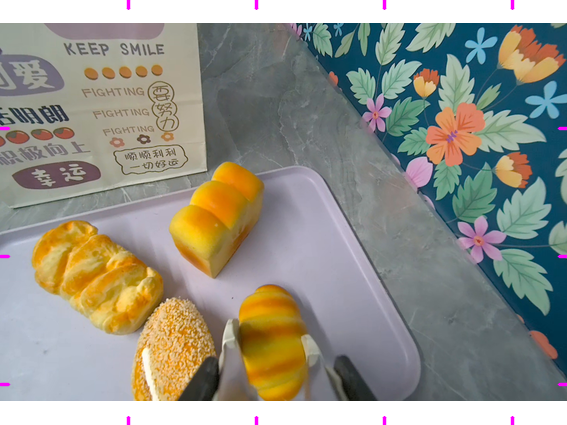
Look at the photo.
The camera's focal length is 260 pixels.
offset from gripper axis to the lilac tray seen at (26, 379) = 20.0 cm to the left / 11.4 cm down
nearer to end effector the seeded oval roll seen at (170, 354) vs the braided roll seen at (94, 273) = the seeded oval roll
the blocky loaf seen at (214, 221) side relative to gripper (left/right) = left
